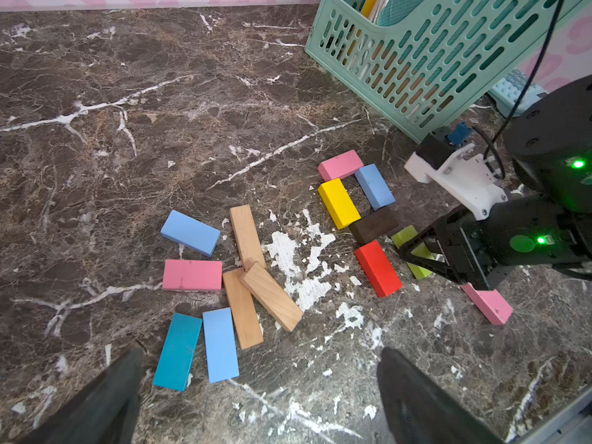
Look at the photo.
Query: what's the side-to-side gap from the fingers to the spare blocks at (271, 296)
Answer in centimetres.
Result: Roughly 1.1cm right for the spare blocks at (271, 296).
Query: Need depth of the loose pink block at (488, 304) from the camera. Answer in centimetres.
Result: The loose pink block at (488, 304) sits about 31.2cm away.
Query: Along the gripper's pointing direction, how far is the fingertip plane from the spare blocks at (271, 296) in centimetres?
Result: 13.8cm forward.
Query: Relative to the hand, does the loose pink block at (488, 304) fall on the left or right?
Result: I'd say right.
